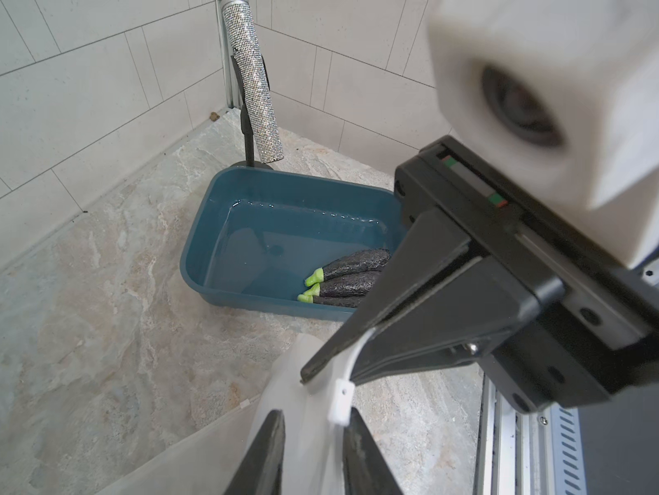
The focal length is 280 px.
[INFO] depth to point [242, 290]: 42.7 cm
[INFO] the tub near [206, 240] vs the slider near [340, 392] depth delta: 34.5 cm
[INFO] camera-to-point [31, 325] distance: 33.8 cm
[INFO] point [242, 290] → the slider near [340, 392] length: 36.7 cm
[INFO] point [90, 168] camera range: 47.1 cm
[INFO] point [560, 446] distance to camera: 37.9 cm
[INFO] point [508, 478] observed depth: 34.6 cm
